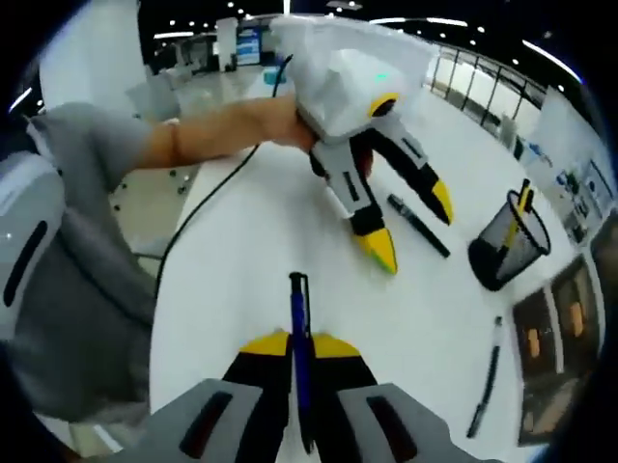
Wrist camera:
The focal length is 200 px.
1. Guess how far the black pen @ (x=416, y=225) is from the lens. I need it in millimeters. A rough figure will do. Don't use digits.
Two hundred eighteen millimetres.
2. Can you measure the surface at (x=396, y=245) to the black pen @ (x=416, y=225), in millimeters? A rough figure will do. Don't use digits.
Forty-two millimetres.
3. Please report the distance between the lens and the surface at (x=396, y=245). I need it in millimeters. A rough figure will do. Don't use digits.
Two hundred eight millimetres.
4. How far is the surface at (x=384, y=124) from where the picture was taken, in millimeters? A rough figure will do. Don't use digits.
One hundred fifty-nine millimetres.
